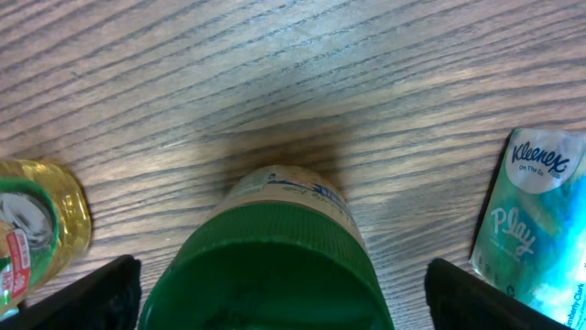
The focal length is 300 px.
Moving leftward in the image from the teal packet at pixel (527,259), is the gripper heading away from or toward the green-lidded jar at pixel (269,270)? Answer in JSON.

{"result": "toward"}

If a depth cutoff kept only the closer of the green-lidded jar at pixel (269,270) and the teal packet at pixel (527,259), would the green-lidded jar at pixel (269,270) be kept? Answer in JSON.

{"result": "yes"}

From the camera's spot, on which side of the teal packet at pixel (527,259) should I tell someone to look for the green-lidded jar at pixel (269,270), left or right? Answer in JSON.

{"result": "left"}

